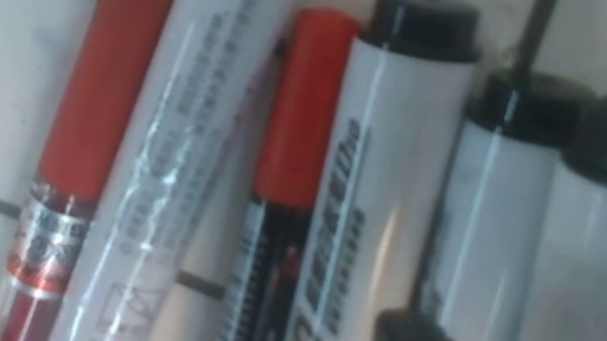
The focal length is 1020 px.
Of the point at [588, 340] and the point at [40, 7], the point at [588, 340] is higher.
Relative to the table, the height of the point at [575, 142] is 1.5 centimetres.
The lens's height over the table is 14.2 centimetres.
